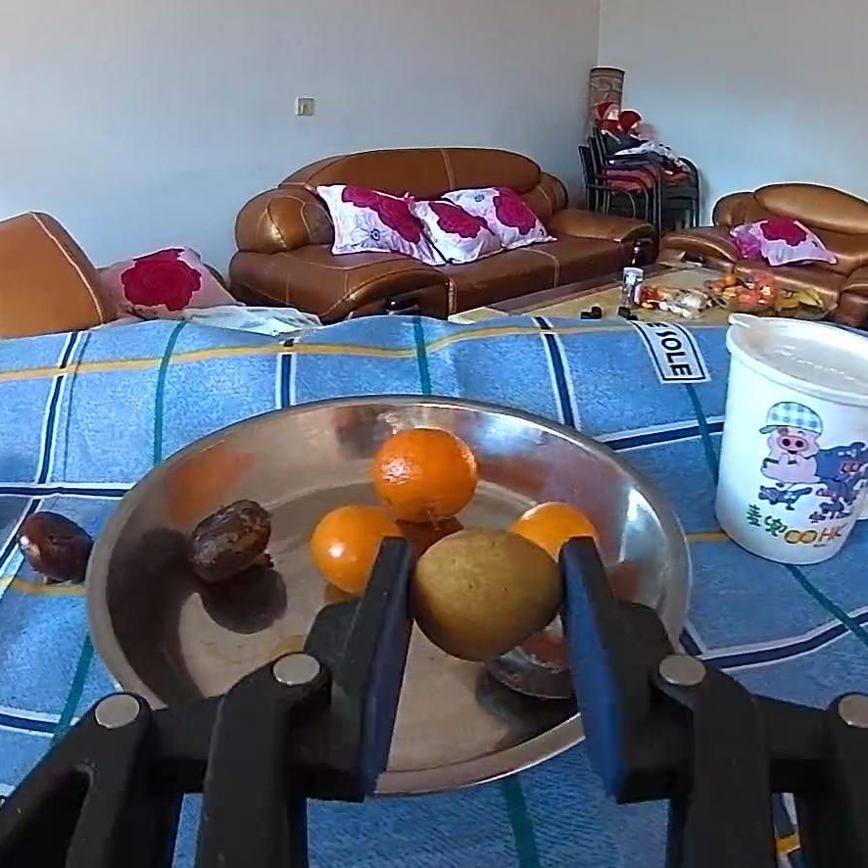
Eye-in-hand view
If this image were projected onto a thin screen and watched from behind the screen, would the white mug appear to the left or right of the small yellow-brown round fruit at <488, 589>? left
Suppose the robot picks up the white mug, then the small yellow-brown round fruit at <488, 589>. Which way does its hand move between the picks, right or left? left
To drag the shallow round steel bowl at <172, 638> toward the middle of the image, which side of it do you hold, right or left? right
